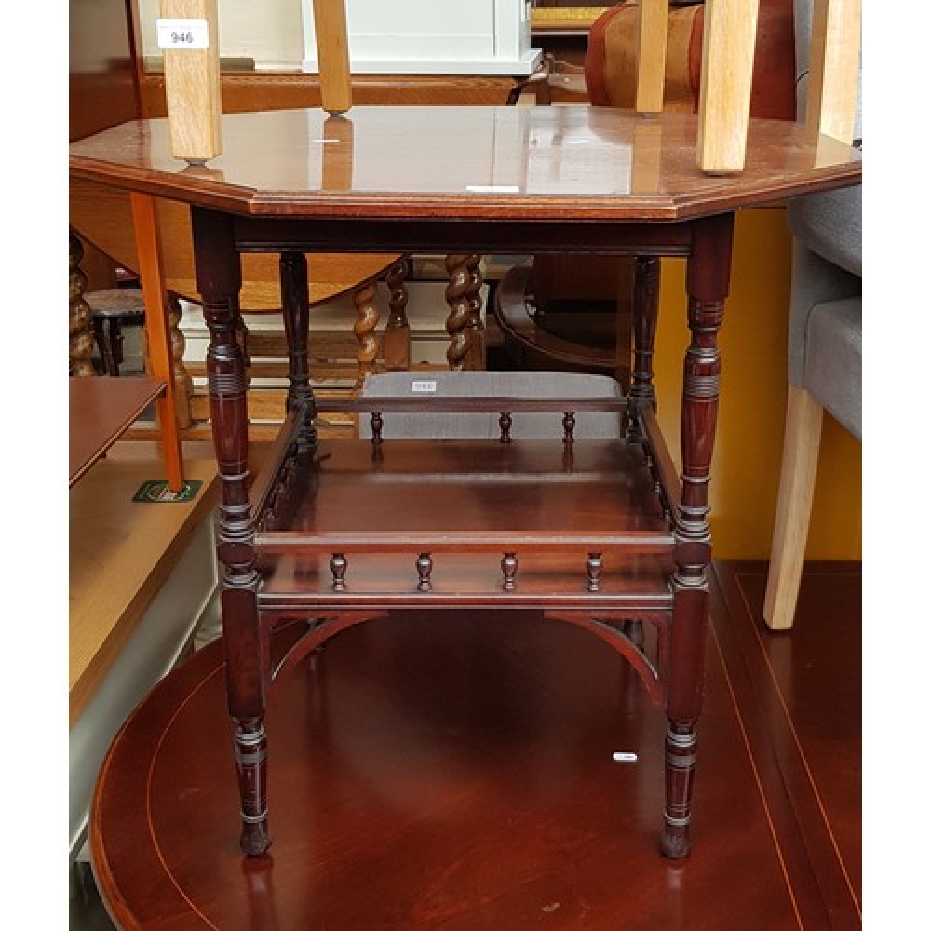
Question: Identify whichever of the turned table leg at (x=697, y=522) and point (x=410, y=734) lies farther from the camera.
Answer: point (x=410, y=734)

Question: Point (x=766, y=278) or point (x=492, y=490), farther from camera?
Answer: point (x=766, y=278)

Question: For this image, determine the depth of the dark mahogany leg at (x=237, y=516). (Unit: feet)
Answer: approximately 5.9 feet

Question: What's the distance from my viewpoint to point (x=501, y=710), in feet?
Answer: approximately 7.2 feet

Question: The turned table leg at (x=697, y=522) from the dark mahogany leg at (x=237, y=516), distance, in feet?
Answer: approximately 1.6 feet

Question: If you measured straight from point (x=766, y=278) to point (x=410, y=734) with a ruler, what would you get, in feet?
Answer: approximately 3.1 feet

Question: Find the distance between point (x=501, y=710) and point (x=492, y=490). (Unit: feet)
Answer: approximately 1.0 feet

